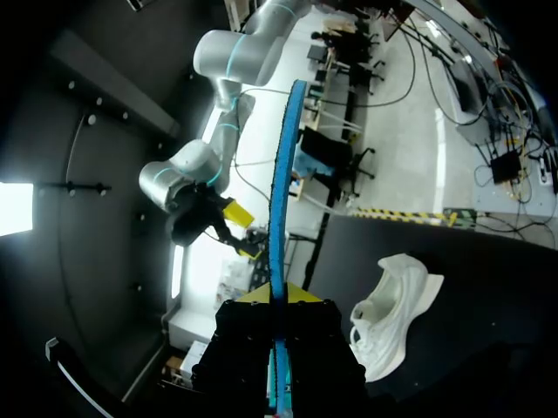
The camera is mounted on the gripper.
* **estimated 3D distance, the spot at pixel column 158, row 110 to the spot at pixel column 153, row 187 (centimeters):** 248.6
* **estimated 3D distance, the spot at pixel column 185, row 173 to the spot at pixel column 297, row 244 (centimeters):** 299.3
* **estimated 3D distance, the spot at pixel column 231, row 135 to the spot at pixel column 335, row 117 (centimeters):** 277.8
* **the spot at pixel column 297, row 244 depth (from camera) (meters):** 3.261
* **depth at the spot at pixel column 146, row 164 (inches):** 95.1
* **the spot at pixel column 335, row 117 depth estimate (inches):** 104.1
